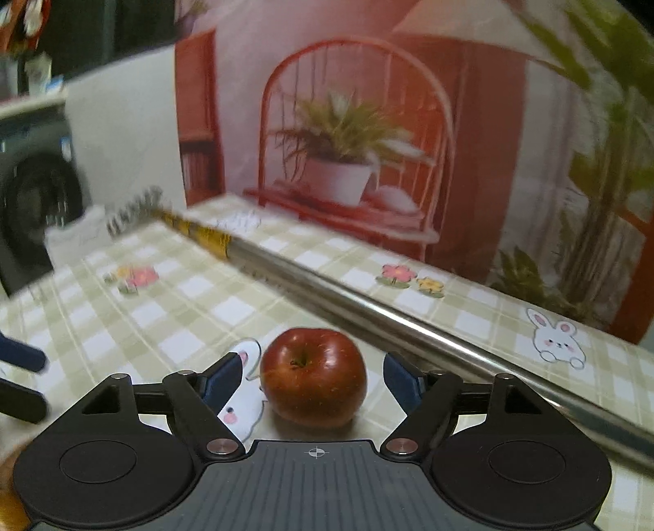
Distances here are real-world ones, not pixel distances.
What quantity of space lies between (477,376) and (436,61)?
0.47 meters

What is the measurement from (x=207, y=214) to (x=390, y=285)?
0.35m

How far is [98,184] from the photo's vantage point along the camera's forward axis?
1.16 metres

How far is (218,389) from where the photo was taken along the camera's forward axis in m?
0.10

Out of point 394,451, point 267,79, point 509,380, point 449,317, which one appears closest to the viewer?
point 394,451

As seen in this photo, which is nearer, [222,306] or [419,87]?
[222,306]

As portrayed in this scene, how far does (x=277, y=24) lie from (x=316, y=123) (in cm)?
25.1

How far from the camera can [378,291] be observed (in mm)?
322

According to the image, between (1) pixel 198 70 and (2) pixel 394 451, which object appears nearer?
(2) pixel 394 451

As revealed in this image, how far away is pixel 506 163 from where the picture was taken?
39.8cm

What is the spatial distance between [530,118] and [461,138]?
0.13 m

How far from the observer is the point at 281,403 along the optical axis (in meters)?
0.14

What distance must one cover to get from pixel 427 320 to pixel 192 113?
0.78 meters

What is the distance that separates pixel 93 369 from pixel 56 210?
137.7cm

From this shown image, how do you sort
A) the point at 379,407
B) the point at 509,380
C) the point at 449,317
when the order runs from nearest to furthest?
the point at 509,380 → the point at 379,407 → the point at 449,317

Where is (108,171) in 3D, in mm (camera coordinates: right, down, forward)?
(-961, -537, 1130)

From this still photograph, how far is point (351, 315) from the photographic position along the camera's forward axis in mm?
265

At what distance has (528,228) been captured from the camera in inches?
16.67

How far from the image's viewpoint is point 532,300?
18.37 inches

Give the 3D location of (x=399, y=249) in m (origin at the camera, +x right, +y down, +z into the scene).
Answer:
(0.173, -0.071, 0.593)

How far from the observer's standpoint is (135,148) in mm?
1090

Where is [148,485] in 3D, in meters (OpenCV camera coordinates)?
(-0.030, 0.036, 0.040)

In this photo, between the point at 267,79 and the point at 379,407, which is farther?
the point at 267,79
